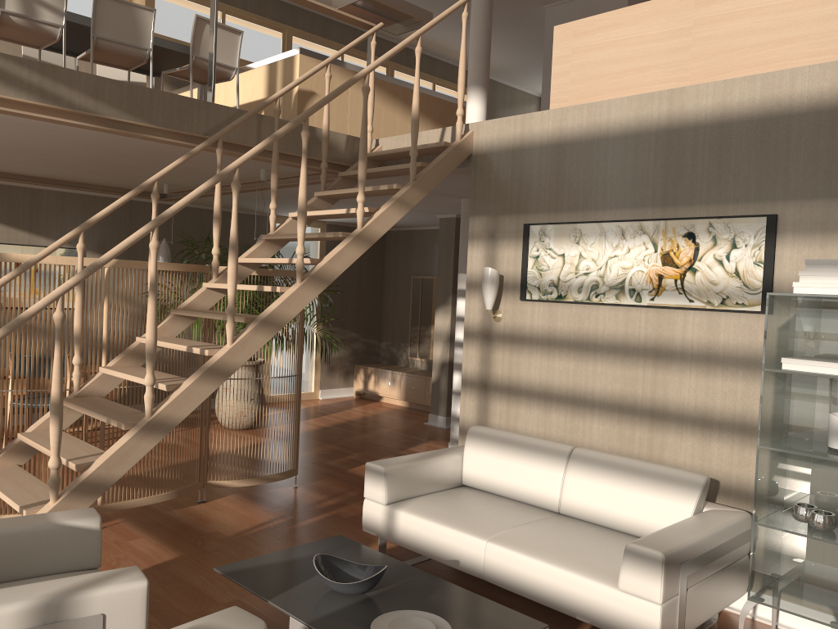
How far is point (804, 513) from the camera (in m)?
3.03
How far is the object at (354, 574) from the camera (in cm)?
296.8
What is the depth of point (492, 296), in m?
4.67
